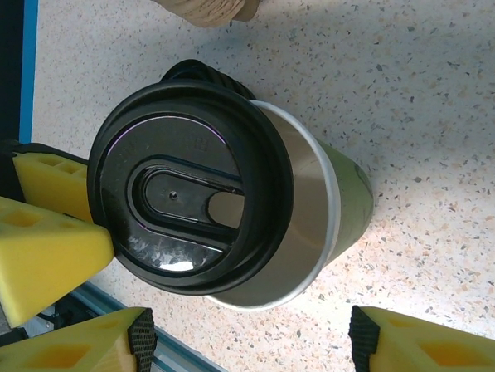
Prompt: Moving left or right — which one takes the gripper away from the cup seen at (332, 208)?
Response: left

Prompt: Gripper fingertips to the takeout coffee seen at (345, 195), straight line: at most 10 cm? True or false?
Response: True.

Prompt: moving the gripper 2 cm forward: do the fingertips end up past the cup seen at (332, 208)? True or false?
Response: False.

